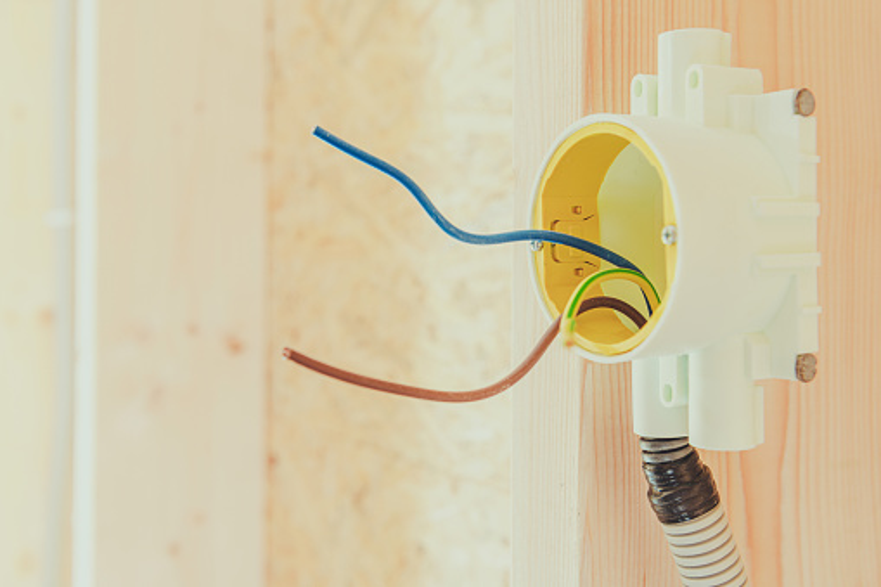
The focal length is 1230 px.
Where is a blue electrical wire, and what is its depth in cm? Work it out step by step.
Position in the image: (471, 234)
Opposite edges: (315, 134), (648, 300)
Apparent span = √((648 − 315)² + (300 − 134)²) = 372 px
Actual span ≈ 11.0 cm
Distance from the camera = focal length × actual span ÷ apparent span = 1230 × 11.0 ÷ 372 = 36.4 cm
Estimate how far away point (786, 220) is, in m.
0.358
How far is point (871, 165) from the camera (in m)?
0.444
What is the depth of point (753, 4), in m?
0.435
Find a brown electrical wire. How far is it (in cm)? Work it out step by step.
Position in the image: (466, 393)
Opposite edges: (289, 359), (643, 324)
Apparent span = √((643 − 289)² + (359 − 324)²) = 356 px
Actual span ≈ 10.1 cm
Distance from the camera = focal length × actual span ÷ apparent span = 1230 × 10.1 ÷ 356 = 34.9 cm
